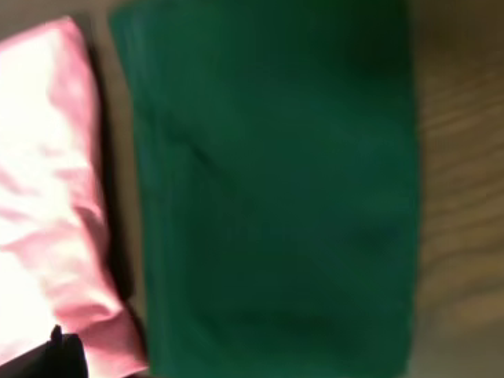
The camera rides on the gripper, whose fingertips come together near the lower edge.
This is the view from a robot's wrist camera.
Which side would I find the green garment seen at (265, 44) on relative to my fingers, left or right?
left
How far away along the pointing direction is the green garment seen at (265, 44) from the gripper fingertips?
8.0 inches
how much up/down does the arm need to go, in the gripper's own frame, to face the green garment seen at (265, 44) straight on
up by 2.0 inches
